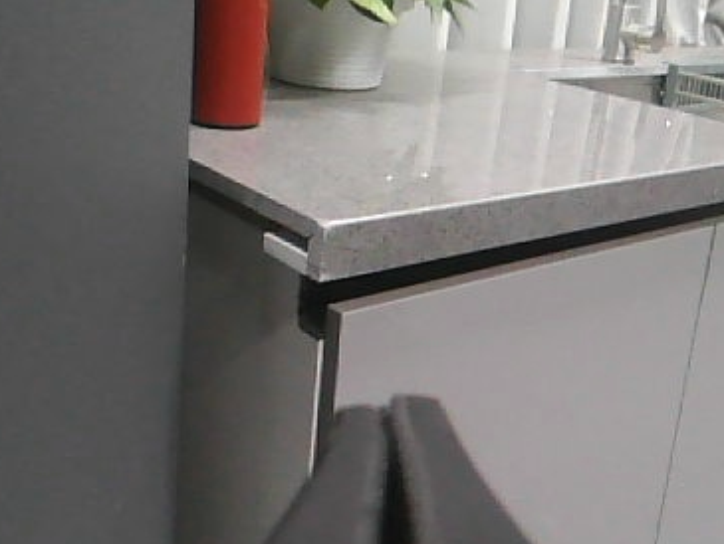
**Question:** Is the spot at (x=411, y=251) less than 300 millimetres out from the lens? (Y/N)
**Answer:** N

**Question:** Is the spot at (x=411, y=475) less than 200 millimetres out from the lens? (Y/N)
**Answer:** Y

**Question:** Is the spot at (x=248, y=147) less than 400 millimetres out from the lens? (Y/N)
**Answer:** N

